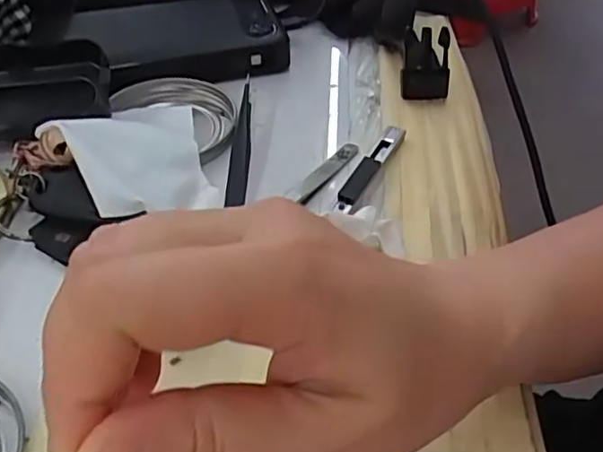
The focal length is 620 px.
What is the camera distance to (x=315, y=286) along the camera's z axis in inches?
5.53

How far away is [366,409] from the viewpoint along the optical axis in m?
0.151

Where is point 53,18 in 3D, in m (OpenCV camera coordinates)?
(-0.164, -0.139, 0.425)

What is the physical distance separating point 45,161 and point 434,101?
0.731 feet

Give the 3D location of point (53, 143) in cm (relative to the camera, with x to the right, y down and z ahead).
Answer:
(-12.2, -4.1, 31.6)

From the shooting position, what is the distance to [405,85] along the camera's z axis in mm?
372

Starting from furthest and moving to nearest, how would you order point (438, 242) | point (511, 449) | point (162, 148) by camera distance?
1. point (162, 148)
2. point (438, 242)
3. point (511, 449)

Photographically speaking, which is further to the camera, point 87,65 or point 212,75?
point 212,75

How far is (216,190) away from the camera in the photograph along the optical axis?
0.332 meters

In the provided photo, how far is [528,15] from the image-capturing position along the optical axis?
6.891 feet

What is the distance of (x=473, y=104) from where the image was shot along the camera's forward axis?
0.388 meters

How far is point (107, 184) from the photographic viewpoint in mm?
303

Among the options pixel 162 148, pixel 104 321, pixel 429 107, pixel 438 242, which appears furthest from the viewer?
pixel 429 107

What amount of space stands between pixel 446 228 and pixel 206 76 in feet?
0.628

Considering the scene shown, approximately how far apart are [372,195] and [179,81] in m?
0.150

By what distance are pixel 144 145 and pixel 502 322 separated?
22.0 cm

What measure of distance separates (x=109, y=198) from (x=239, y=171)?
0.075 m

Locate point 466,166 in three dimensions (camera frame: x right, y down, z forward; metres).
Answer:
(0.094, -0.034, 0.344)

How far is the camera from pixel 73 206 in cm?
30.6

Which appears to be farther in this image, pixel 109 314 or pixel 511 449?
pixel 511 449

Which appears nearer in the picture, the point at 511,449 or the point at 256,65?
the point at 511,449

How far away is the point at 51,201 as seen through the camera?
30.7cm

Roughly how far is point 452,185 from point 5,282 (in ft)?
0.731
